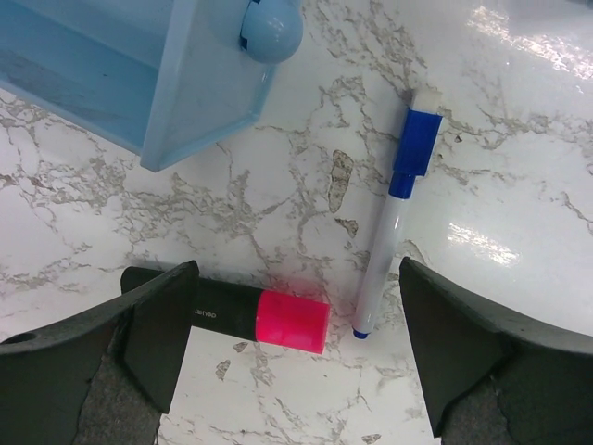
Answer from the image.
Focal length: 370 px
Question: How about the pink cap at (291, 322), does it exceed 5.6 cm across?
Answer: no

